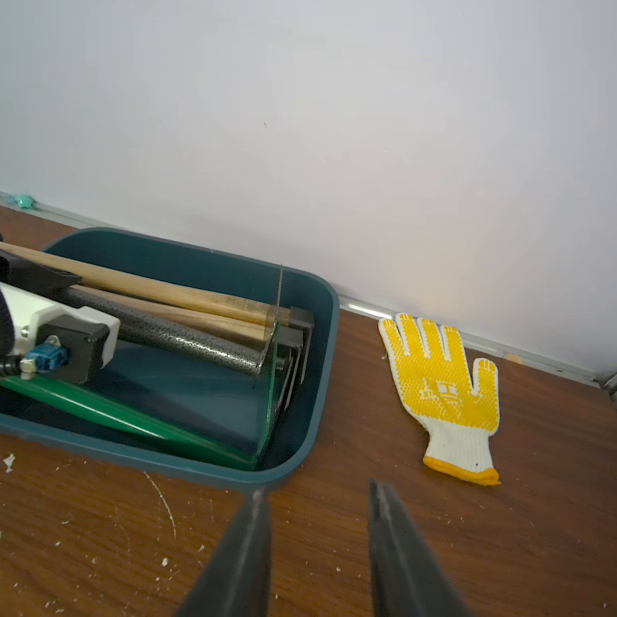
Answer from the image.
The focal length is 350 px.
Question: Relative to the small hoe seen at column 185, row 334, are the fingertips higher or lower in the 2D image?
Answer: lower

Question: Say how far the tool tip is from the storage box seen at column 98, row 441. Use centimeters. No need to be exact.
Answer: 24 centimeters

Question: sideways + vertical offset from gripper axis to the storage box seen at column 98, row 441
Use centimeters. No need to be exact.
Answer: left: 17 centimeters / down: 11 centimeters

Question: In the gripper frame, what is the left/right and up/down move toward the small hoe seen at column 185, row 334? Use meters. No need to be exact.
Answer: left: 0.14 meters / down: 0.10 meters

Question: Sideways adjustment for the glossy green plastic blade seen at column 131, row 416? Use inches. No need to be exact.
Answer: left: 7 inches

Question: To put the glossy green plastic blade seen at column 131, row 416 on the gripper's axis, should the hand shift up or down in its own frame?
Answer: down

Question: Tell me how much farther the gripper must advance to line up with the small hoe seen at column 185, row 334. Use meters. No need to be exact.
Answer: 0.26 meters

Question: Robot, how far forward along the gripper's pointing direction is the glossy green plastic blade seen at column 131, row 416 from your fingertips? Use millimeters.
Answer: 177 millimeters

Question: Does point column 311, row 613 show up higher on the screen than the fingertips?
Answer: no

